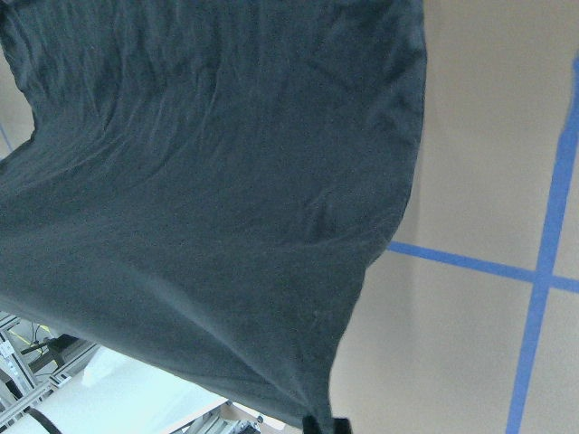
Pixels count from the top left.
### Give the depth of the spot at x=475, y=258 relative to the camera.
Its depth is about 300 mm.

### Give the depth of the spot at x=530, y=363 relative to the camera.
Its depth is about 313 mm.

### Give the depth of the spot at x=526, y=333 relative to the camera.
Its depth is about 304 mm.

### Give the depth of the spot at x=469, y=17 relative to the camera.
Its depth is about 236 mm.

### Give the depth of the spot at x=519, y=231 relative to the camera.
Its depth is about 274 mm.

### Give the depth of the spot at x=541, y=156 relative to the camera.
Its depth is about 248 mm.

